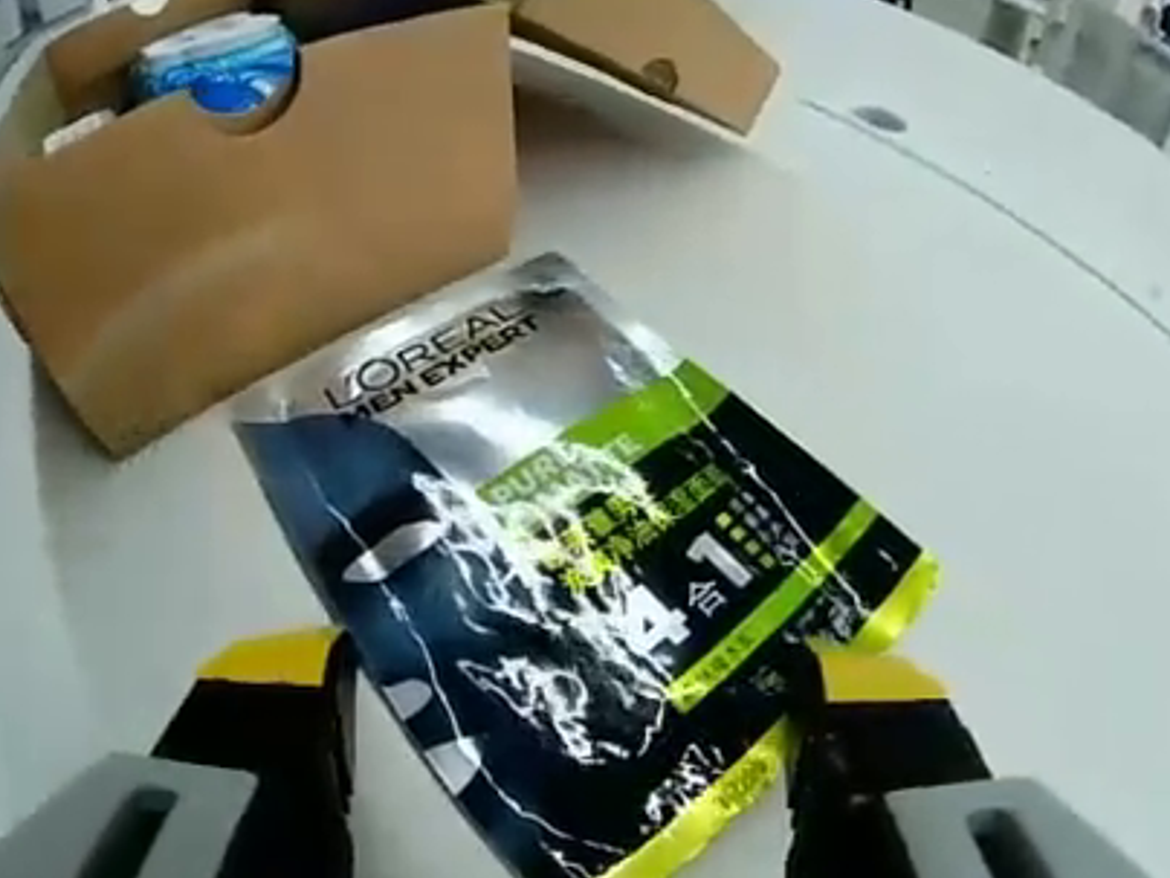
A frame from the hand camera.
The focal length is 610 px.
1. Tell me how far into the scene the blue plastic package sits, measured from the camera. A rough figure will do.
22 centimetres
